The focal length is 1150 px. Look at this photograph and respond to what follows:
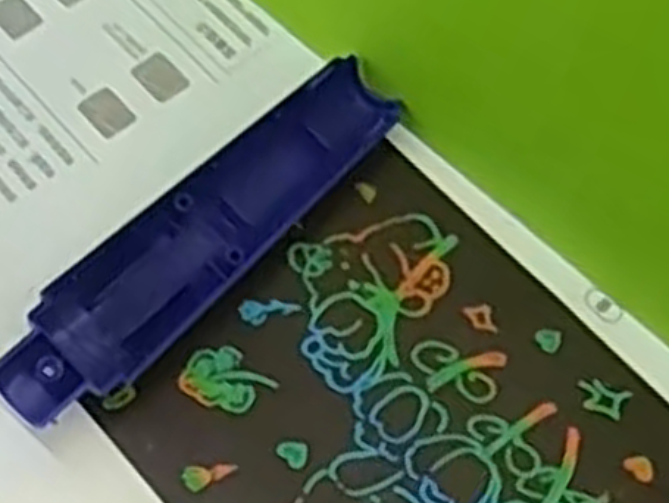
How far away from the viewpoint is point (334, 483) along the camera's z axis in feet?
1.17

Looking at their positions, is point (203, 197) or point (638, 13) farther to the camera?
point (638, 13)

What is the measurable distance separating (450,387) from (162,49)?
0.545ft

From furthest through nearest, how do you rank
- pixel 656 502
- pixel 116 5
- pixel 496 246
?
pixel 116 5 > pixel 496 246 > pixel 656 502

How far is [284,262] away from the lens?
0.39 m

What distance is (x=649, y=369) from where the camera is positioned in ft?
1.25

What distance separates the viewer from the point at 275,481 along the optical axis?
0.35 meters

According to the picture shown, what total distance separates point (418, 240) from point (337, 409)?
0.07 meters

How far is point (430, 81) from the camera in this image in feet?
1.43

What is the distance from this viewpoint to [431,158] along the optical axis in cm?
41.4

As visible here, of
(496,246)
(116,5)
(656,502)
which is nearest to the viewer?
(656,502)

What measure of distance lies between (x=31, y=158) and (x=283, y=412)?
0.13 m

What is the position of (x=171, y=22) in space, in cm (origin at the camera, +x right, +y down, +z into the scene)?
(-6.2, -8.6, 43.7)

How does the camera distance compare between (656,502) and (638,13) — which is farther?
(638,13)

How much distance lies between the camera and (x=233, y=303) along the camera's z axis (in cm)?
38.1

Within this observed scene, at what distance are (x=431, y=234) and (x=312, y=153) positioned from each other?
50mm

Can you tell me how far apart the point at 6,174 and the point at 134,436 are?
11.1 centimetres

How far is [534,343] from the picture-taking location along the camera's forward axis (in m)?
0.38

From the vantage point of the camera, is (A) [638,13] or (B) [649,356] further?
(A) [638,13]

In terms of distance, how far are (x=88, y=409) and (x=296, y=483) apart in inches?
2.72

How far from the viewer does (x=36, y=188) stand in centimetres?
40.1

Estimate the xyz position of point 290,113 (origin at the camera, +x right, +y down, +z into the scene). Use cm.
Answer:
(-1.6, -4.7, 40.0)

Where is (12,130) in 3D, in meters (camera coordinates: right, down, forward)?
(-0.116, -0.044, 0.410)
